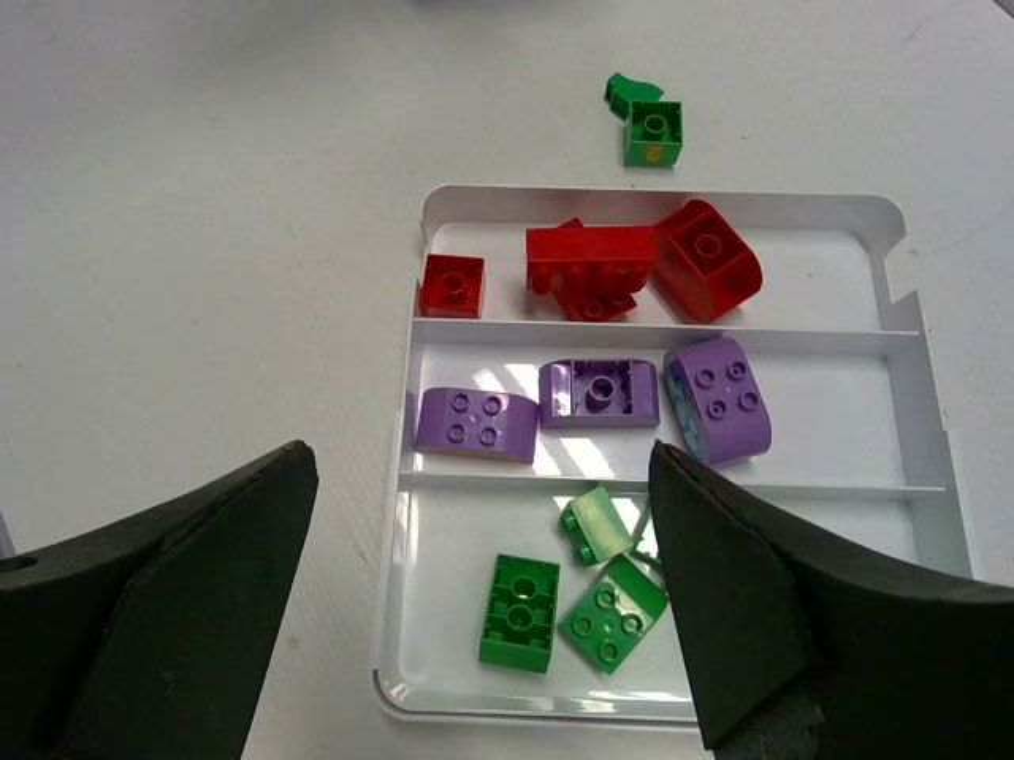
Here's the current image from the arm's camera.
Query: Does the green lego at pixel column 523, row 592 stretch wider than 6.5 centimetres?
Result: nope
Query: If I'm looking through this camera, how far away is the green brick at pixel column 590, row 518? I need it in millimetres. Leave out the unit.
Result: 290
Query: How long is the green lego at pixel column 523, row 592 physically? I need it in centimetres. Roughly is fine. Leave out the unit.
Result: 5
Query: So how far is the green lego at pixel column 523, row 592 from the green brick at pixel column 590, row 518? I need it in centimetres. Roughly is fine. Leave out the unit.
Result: 5
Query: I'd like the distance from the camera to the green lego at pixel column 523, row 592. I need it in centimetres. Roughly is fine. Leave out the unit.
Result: 31
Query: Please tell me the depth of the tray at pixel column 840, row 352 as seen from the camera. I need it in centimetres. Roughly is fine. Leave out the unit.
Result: 34
